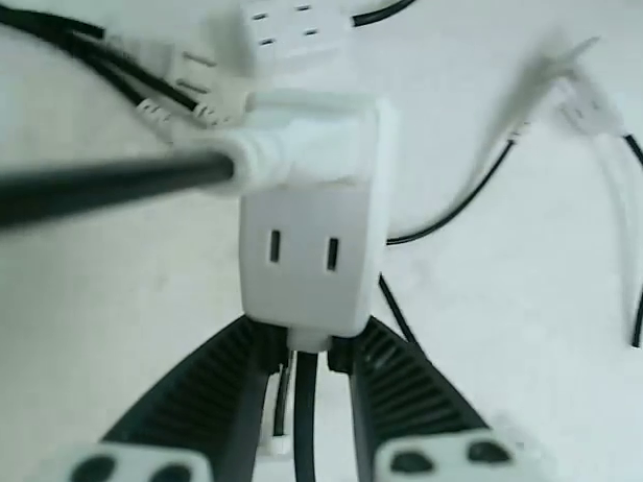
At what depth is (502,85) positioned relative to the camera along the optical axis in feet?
0.826

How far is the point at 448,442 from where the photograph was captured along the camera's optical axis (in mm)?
77

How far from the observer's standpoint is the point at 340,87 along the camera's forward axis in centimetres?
23.6

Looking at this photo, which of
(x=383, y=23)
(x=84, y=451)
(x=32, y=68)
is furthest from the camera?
(x=383, y=23)

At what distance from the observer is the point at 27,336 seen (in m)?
0.208

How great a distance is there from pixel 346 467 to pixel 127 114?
197 millimetres

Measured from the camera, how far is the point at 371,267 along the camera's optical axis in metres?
0.105

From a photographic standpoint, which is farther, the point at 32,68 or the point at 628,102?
the point at 628,102

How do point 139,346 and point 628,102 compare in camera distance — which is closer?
point 139,346

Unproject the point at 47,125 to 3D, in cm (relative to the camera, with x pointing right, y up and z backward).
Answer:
(-12.0, 5.0, -21.0)

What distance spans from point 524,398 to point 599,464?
0.062 m

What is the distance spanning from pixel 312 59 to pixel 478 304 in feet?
0.497

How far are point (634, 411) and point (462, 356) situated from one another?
0.112 m

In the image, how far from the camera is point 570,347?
10.12 inches

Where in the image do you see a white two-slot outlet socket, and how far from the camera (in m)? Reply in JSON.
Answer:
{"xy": [308, 254], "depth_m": 0.105}

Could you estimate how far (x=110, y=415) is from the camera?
0.700ft

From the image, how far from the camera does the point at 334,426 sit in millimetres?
231

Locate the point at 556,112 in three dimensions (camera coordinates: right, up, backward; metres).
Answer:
(0.129, 0.071, -0.257)
